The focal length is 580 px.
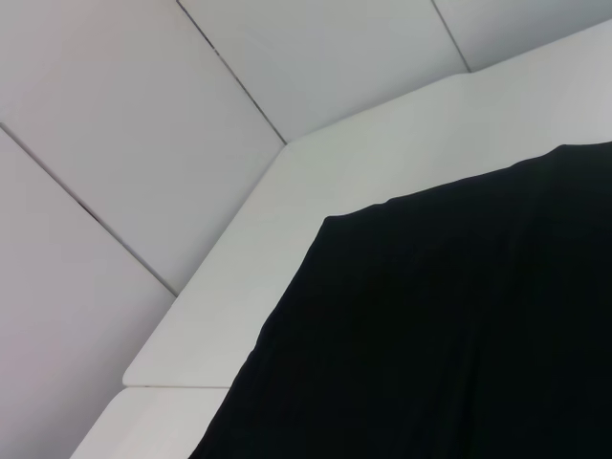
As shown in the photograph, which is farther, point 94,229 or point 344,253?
point 94,229

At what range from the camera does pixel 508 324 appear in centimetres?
47.7

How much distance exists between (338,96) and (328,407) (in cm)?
64.9

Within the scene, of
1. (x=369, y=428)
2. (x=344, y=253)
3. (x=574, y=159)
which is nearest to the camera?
(x=369, y=428)

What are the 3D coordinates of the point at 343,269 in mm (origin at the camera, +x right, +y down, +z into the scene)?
(38, 45, 689)

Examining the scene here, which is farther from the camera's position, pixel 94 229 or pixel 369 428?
pixel 94 229

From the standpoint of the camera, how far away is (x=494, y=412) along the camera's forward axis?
423 mm

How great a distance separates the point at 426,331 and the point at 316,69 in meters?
0.618

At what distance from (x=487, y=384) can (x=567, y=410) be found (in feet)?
0.215

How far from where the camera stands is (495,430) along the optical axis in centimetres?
41.2

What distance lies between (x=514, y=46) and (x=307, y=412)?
0.632 metres

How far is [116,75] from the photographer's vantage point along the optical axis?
0.909m

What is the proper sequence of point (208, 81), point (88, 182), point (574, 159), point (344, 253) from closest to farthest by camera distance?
point (574, 159) < point (344, 253) < point (88, 182) < point (208, 81)

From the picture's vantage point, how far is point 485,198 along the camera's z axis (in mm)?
627

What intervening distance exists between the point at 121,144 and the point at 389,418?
0.632 metres

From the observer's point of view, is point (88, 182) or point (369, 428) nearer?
point (369, 428)

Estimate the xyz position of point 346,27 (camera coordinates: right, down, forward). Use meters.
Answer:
(0.056, -0.329, 0.940)

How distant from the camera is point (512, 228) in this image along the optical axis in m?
0.562

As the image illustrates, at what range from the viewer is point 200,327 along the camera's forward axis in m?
0.804

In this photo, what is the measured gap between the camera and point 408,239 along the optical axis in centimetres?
65.4

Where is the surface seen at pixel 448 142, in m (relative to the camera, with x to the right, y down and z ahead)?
(0.182, -0.119, 0.772)

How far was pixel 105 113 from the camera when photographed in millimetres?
892

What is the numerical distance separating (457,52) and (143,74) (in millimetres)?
502
